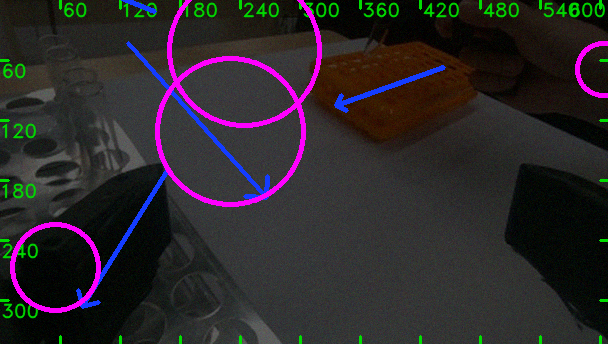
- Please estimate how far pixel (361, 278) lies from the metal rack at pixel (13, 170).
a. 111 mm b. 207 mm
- b
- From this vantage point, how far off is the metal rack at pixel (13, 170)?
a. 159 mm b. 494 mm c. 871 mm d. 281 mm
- a
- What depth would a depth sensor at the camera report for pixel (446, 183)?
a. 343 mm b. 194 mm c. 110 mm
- a
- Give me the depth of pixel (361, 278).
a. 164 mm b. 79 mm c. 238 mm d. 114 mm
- c
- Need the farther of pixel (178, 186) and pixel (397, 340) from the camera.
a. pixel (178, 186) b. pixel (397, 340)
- a
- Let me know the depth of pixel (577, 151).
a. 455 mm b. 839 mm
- a
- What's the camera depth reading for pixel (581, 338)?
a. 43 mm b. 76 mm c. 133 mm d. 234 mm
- d
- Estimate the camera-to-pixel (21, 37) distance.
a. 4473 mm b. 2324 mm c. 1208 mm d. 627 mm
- c
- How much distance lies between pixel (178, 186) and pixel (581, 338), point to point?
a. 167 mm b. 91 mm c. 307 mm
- c
